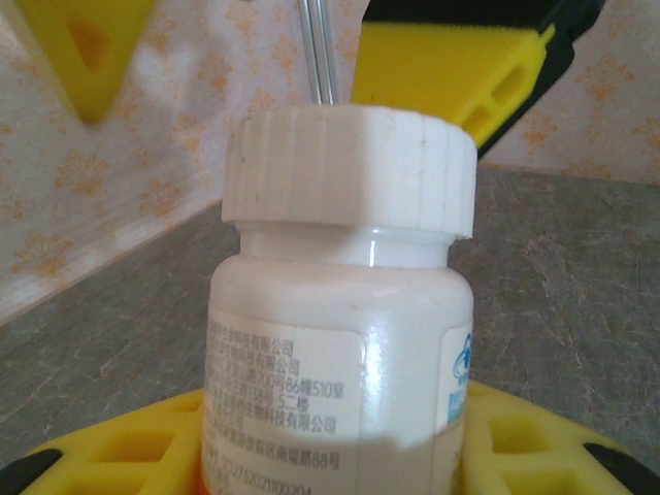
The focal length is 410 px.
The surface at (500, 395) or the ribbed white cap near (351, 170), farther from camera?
The surface at (500, 395).
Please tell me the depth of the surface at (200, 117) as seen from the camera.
53.8 cm.
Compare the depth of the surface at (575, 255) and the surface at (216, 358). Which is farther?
The surface at (575, 255).
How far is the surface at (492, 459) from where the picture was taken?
5.6 cm.
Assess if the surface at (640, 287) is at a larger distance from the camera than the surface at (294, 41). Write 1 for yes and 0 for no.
0
